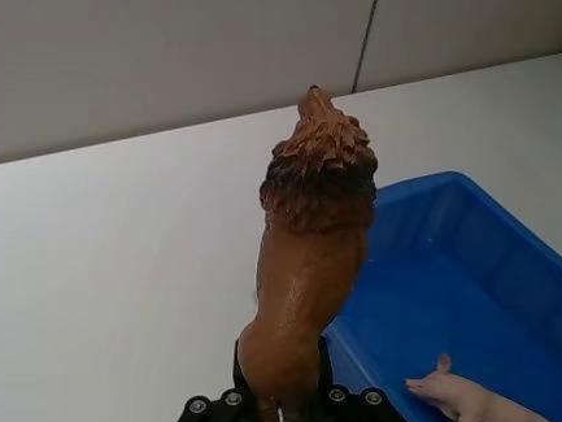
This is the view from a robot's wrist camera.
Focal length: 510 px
From where the camera is, is the spot at column 87, row 244 the more distant one compared to the spot at column 530, row 139?
no

Figure out the depth difference between the spot at column 557, row 26 and the closer spot at column 336, row 82
Answer in a sentence.
Along the optical axis, the spot at column 557, row 26 is offset behind the spot at column 336, row 82 by 14.9 centimetres.

What's the range from the camera to the spot at column 20, row 418? Answer in a sentence.
The camera sees the spot at column 20, row 418 at a depth of 28.7 centimetres.

I'd like to know which is nearer the camera: the spot at column 257, row 30 or the spot at column 20, row 73. Answer in a sentence.
When the spot at column 257, row 30 and the spot at column 20, row 73 are compared by distance to the camera, the closer is the spot at column 20, row 73.

If you stretched a string from the spot at column 557, row 26 straight to the spot at column 257, row 30, how long would it be? Answer in a sentence.
As the crow flies, the spot at column 557, row 26 to the spot at column 257, row 30 is 50.7 centimetres.

Straight-line distance, the spot at column 20, row 73 to the spot at column 530, row 139? Answer in a sentence.
The distance separating the spot at column 20, row 73 and the spot at column 530, row 139 is roughly 53.8 centimetres.

Report the point-to-point distance between the spot at column 87, row 244 and the spot at column 20, row 418. Answer in a sentence.
Going straight from the spot at column 87, row 244 to the spot at column 20, row 418 covers 13.3 centimetres.

